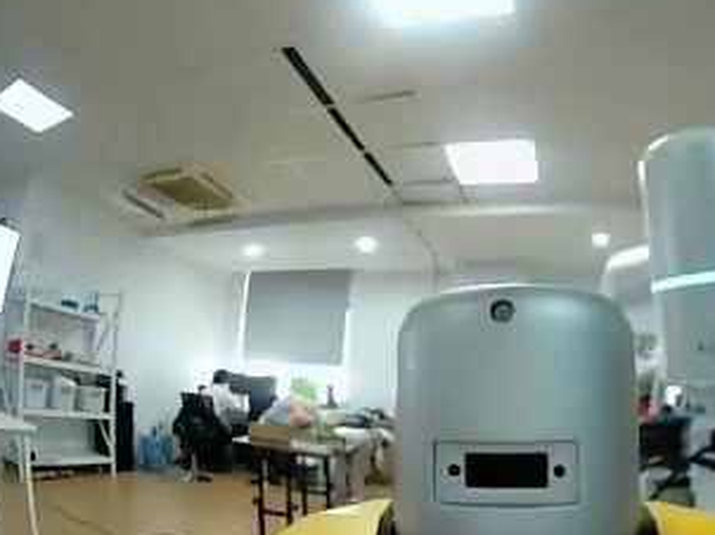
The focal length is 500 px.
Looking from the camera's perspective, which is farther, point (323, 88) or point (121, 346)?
point (121, 346)

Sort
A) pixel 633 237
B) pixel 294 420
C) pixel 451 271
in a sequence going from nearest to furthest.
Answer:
pixel 294 420 → pixel 633 237 → pixel 451 271

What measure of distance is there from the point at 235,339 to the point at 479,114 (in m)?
4.41

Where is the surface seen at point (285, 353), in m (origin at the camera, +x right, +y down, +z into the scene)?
(-0.894, 0.999, 5.930)

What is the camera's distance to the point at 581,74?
2365 mm

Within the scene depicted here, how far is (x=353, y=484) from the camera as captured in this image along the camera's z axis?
3685 millimetres

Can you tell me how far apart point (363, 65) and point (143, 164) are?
2296 millimetres

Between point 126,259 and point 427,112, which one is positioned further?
point 126,259

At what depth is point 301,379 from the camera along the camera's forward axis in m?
2.50

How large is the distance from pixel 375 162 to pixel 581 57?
1.77 metres

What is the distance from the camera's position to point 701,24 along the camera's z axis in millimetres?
1749

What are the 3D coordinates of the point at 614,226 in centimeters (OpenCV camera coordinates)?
(228.2, -39.8, 407.5)

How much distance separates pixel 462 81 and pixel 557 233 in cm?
230.8

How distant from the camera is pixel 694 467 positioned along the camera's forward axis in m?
0.25

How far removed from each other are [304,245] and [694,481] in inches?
203.19

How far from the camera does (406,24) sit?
2231 millimetres

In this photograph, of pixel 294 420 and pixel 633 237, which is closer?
pixel 294 420

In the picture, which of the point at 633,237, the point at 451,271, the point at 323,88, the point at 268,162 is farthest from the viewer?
the point at 451,271

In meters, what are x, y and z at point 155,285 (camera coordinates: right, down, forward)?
(-2.421, 0.171, 5.578)

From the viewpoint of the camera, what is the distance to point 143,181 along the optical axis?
13.906 ft

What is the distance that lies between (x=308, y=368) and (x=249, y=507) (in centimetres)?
222.7

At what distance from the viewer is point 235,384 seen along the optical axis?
5.88 metres

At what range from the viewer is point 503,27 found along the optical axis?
2.14 metres
